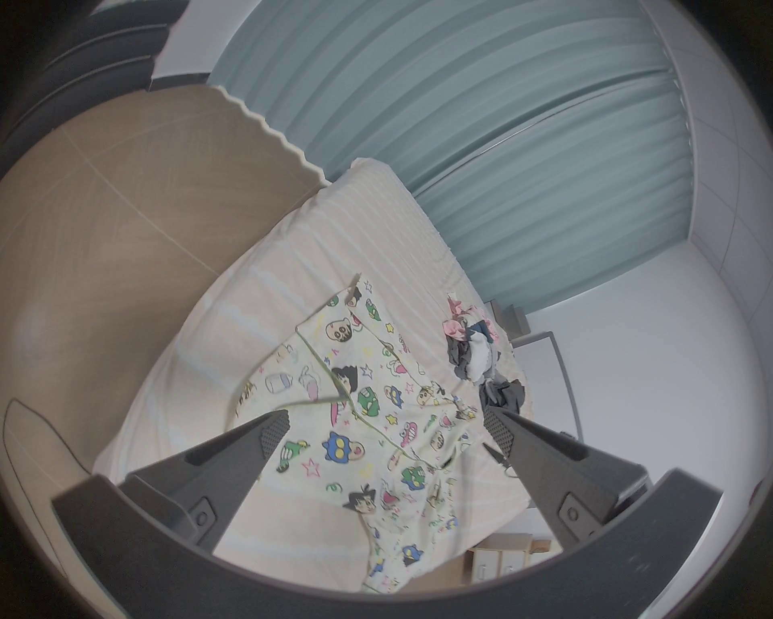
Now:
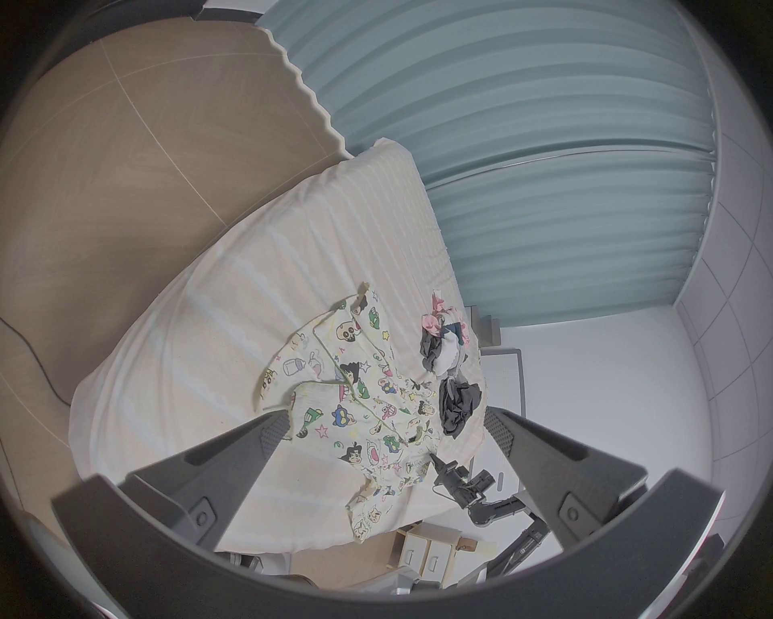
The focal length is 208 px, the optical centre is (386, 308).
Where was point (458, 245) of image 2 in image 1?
[462, 243]
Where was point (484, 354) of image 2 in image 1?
[516, 346]
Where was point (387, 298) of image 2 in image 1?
[398, 311]
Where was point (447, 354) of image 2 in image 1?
[479, 357]
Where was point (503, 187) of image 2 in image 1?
[489, 172]
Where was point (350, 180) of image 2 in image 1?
[332, 203]
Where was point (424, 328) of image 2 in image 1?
[447, 335]
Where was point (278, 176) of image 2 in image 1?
[265, 219]
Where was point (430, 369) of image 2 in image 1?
[464, 376]
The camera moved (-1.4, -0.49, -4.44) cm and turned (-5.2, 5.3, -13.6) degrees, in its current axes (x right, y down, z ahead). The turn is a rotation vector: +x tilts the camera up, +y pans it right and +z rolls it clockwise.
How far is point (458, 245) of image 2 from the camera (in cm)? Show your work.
Match in image 1: (462, 243)
Lens distortion: small
With the camera's turn undone = (462, 243) rotated by (5.2, -5.3, 13.6) degrees = (458, 242)
Disparity in y = 242 - 245 = -3 px, too small to triangulate
Estimated depth: about 157.5 cm
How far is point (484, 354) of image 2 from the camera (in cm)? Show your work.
Match in image 1: (516, 346)
Lens distortion: too large to triangulate
Estimated depth: about 207.6 cm
